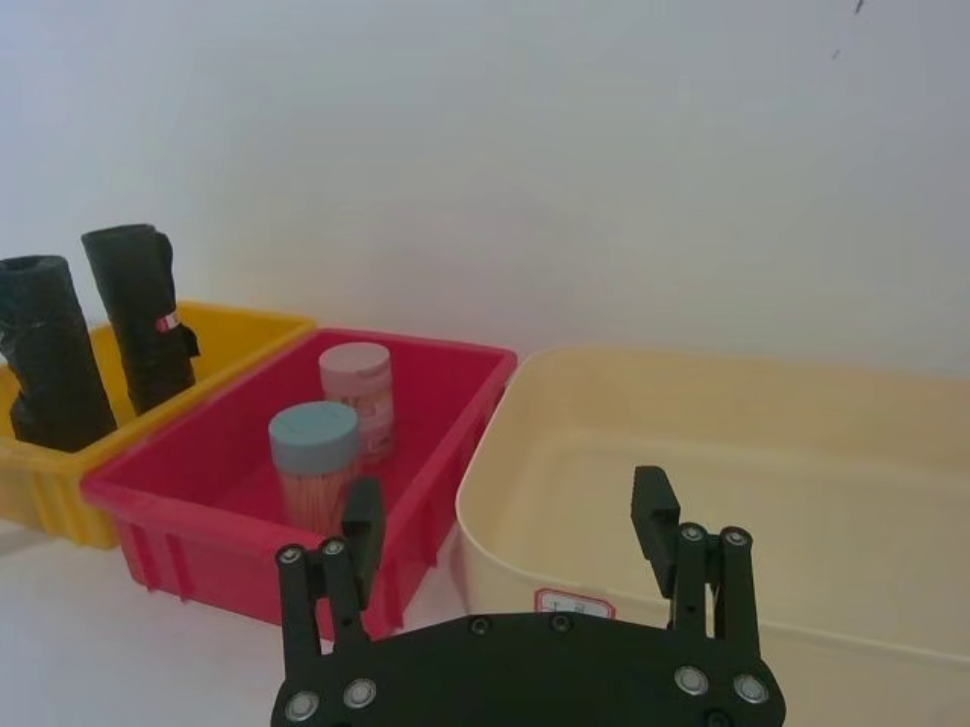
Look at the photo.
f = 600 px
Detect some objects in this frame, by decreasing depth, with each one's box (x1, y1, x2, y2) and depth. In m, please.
black plastic bag roll: [82, 224, 199, 413], 0.426 m
beige plastic bin: [458, 348, 970, 727], 0.414 m
toothpick container: [318, 342, 394, 463], 0.402 m
black plastic bag roll: [0, 256, 117, 451], 0.373 m
yellow plastic bin: [0, 301, 314, 548], 0.349 m
toothpick container: [268, 401, 359, 536], 0.319 m
red plastic bin: [82, 329, 515, 636], 0.290 m

